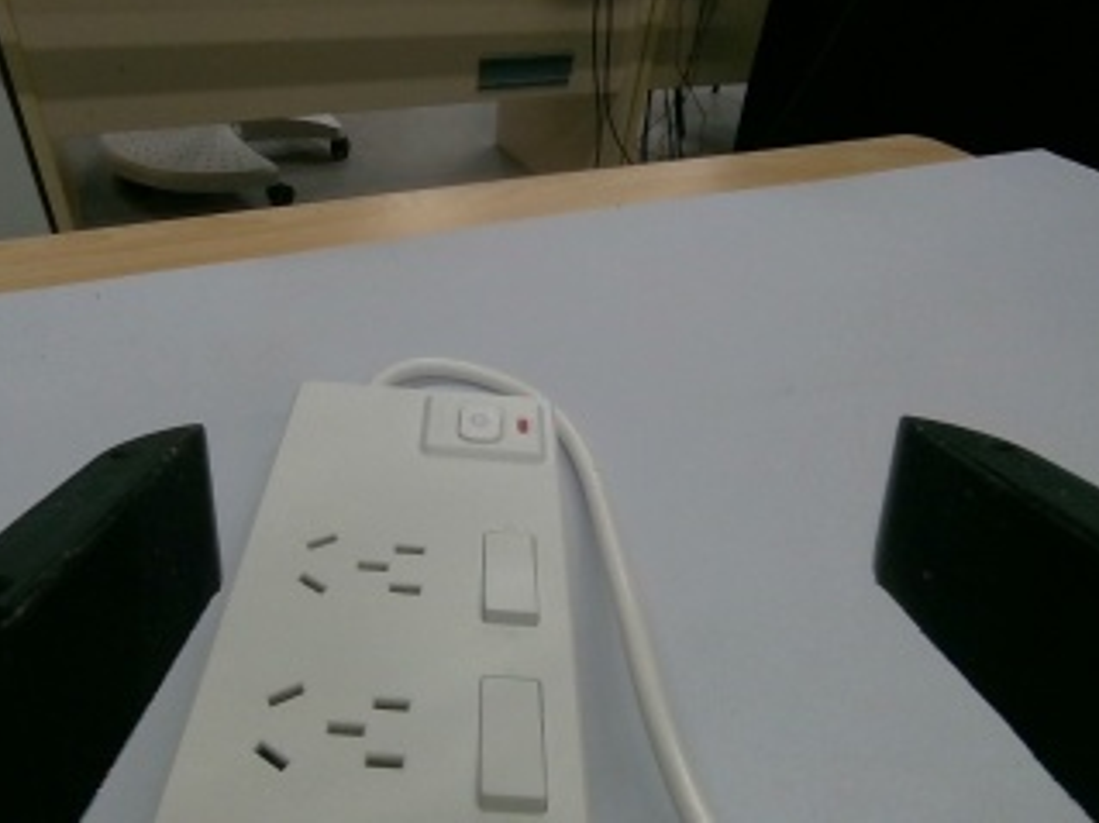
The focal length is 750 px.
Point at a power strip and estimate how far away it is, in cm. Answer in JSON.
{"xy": [391, 700], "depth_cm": 16.7}
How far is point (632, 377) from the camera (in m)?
0.310
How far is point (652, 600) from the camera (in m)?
0.223
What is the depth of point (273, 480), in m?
0.216
